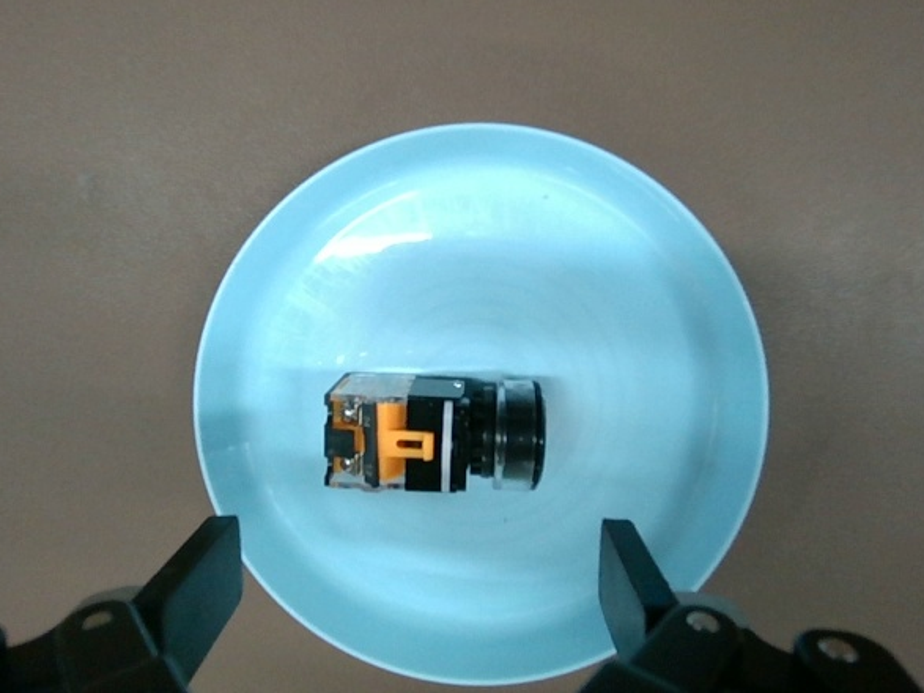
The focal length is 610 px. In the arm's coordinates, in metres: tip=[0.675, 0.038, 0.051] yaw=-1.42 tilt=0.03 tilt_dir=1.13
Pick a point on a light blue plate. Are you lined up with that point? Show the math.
Light blue plate: pixel (476, 248)
Going straight down, the gripper lands at: (433, 488)
Error right in the image ≈ 0.017 m
Error up in the image ≈ 0.083 m
Image right, in the arm's axes = (cos(yaw), sin(yaw)) = (cos(-1.42), sin(-1.42)) = (0.150, -0.989)
Image up, in the arm's axes = (-sin(yaw), cos(yaw)) = (0.989, 0.150)
Move = error right · image right + error up · image up = 0.017 · (0.150, -0.989) + 0.083 · (0.989, 0.150) = (0.085, -0.004) m
Goal = tip + move = (0.675, 0.038) + (0.085, -0.004) = (0.760, 0.034) m
Length of the move = √(0.085² + (-0.004)²) = 0.085 m
Lined up (within 0.02 m)? 0.085 ≥ 0.02, so no
